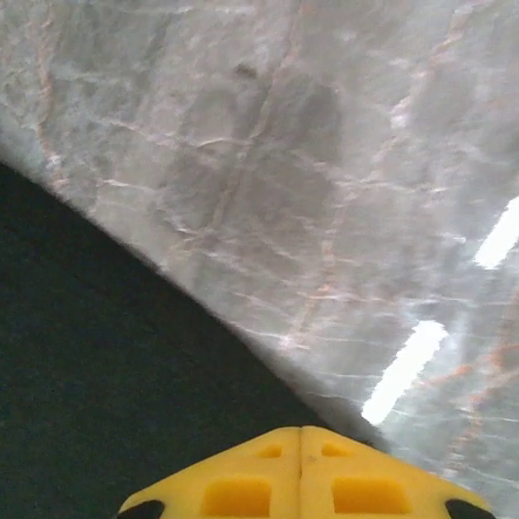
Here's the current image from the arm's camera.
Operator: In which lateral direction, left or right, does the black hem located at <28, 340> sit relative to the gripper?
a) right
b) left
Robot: b
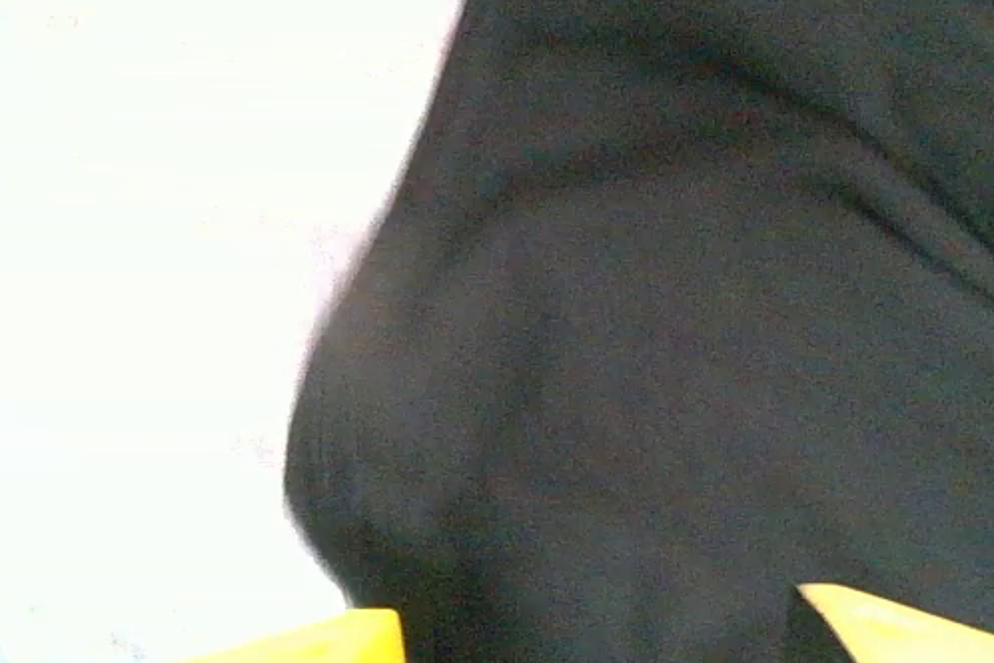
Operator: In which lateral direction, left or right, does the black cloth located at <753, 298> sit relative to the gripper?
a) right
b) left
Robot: a
